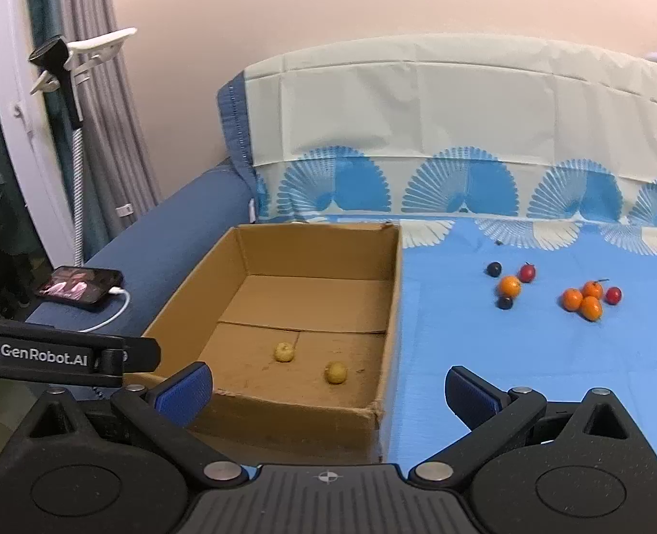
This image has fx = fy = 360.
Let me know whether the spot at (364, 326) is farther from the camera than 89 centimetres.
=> Nope.
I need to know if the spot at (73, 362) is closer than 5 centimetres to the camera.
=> Nope.
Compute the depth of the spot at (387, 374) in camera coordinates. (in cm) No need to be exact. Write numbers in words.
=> Thirty centimetres.
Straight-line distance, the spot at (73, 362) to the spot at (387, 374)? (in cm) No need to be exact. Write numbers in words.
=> Twenty-five centimetres.
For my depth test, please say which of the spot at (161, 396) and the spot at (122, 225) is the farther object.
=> The spot at (122, 225).
